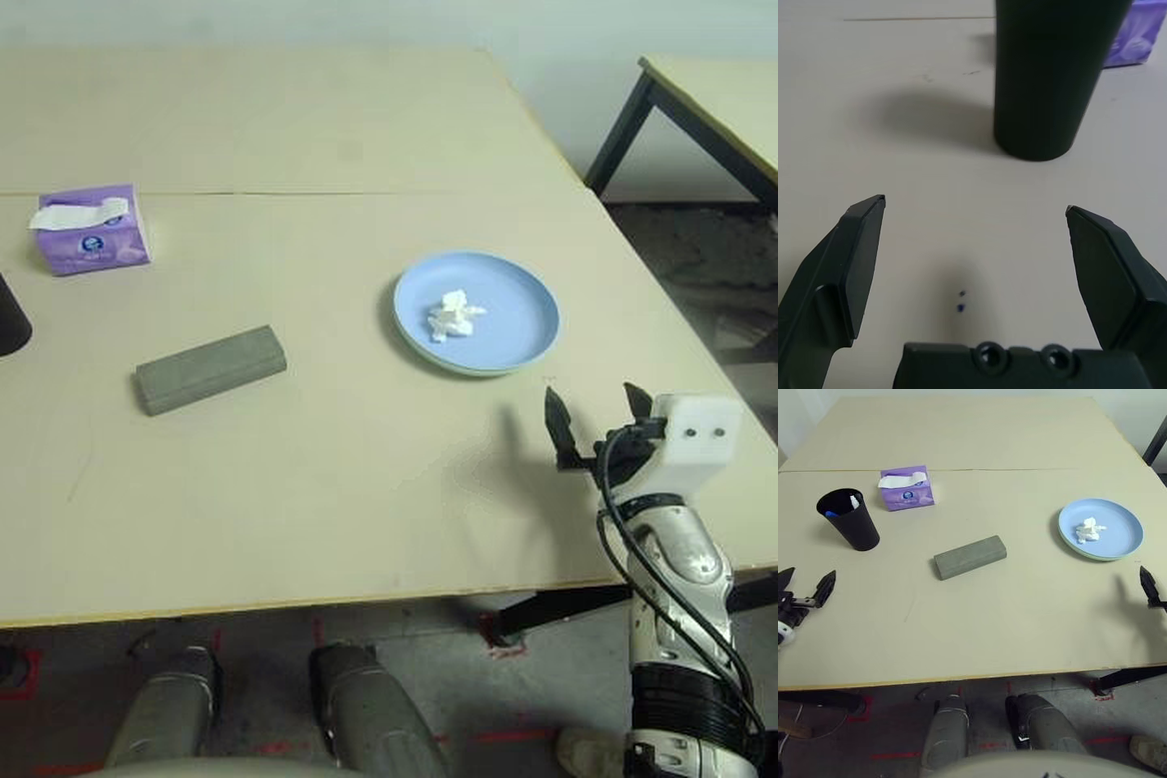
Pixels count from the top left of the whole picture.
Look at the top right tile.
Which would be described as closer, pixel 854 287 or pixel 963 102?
pixel 854 287

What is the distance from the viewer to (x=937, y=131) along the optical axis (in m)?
0.264

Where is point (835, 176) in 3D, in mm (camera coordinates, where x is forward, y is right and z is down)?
(227, -99, -13)

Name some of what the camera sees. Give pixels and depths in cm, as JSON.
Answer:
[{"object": "cup", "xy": [1055, 71], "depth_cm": 19.1}]

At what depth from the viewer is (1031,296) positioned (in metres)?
0.168

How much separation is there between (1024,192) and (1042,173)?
23 millimetres

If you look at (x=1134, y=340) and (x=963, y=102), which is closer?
(x=1134, y=340)

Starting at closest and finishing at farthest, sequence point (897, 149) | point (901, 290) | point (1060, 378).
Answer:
point (1060, 378), point (901, 290), point (897, 149)

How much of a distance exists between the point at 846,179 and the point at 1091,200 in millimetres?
167

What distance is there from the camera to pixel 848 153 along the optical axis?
9.66 inches

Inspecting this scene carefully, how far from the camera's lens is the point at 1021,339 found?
6.02 inches

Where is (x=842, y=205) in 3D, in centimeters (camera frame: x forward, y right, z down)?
(20.9, -8.7, 0.7)

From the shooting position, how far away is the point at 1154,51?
1.160 feet

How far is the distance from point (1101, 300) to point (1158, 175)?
16.6 centimetres

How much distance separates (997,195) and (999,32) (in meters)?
0.099

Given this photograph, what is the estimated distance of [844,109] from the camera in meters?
0.287

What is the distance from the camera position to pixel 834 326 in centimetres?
8.2

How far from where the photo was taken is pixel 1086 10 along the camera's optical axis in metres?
0.165
